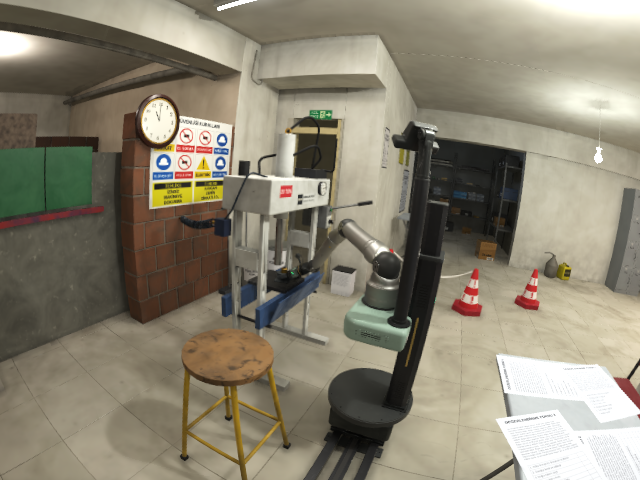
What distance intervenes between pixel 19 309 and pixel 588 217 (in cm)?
722.3

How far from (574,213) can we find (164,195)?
19.406 feet

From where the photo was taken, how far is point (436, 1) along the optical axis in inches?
61.40

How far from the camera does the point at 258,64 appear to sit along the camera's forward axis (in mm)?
2790

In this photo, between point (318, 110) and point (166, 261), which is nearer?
point (166, 261)

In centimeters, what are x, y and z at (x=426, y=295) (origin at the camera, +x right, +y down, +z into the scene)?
(40.1, 20.9, 111.9)

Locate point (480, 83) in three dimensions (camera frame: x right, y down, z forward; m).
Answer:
(1.876, -1.829, 3.005)

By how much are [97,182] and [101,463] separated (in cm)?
180.9

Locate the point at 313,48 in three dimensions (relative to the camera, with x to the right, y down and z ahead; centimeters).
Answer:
(-6.1, -178.3, 253.7)

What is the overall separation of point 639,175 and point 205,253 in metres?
6.849

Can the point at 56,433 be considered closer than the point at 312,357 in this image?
Yes

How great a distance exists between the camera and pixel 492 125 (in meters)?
4.459

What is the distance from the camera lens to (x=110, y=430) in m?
1.084

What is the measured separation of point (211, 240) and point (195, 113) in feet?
4.495

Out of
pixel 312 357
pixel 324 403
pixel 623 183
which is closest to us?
pixel 324 403

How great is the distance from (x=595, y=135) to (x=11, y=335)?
23.812ft

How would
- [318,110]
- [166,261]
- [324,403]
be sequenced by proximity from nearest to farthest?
[324,403], [166,261], [318,110]

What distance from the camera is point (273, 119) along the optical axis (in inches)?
128.45

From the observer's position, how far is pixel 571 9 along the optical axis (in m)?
1.085

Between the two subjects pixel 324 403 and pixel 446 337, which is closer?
pixel 324 403

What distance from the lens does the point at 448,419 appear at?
1451mm

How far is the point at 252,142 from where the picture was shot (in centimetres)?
301.2

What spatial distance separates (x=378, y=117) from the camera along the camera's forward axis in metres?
2.867
